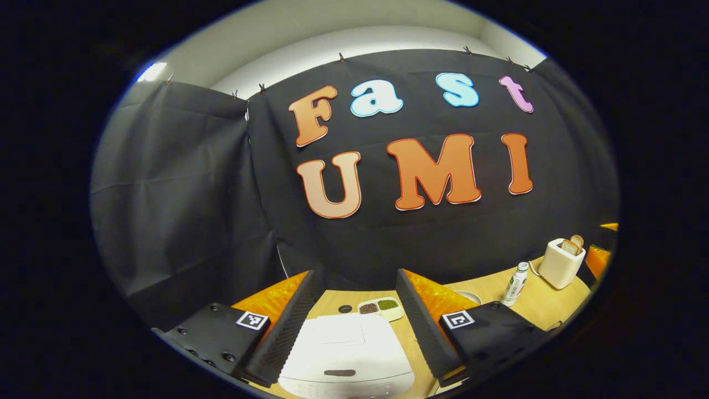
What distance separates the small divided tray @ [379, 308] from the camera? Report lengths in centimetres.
56.2 cm
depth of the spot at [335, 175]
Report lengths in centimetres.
80.3 cm
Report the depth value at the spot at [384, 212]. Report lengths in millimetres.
724 mm
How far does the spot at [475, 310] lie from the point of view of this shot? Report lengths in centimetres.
6.0 cm
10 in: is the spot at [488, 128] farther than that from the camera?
yep
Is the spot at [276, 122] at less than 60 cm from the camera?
nope
